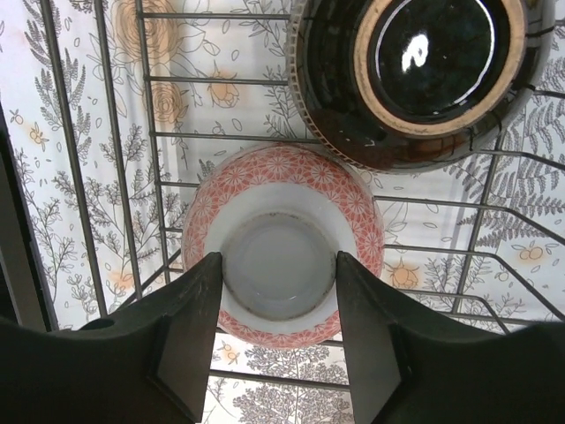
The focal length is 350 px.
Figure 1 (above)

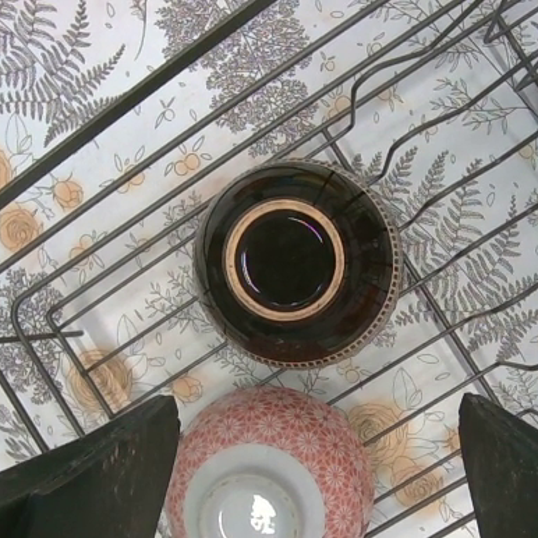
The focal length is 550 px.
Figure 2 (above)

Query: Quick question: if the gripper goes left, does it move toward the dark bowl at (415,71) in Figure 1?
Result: no
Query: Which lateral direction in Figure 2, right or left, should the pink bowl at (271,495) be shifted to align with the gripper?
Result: right
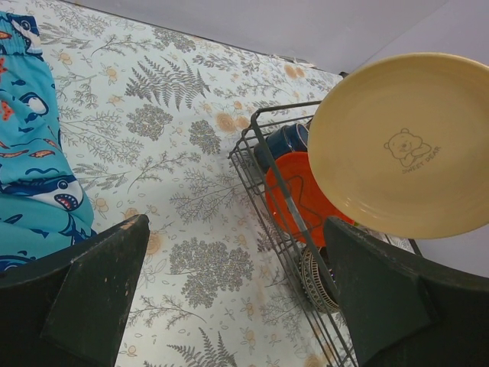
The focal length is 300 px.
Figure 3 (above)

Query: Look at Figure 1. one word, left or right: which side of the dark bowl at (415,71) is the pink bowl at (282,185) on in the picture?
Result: left
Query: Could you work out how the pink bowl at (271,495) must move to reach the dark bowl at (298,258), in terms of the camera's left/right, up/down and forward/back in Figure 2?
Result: right: 0.5 inches, up: 4.2 inches, back: 0.4 inches
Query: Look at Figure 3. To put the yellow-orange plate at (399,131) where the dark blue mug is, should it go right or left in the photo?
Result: left
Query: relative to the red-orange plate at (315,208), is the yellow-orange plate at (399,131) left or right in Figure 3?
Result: right
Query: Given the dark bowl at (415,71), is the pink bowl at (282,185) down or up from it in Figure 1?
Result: down
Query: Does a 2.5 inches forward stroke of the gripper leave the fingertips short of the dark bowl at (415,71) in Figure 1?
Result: no
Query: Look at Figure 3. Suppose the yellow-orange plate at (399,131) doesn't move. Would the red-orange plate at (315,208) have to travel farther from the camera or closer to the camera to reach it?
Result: closer
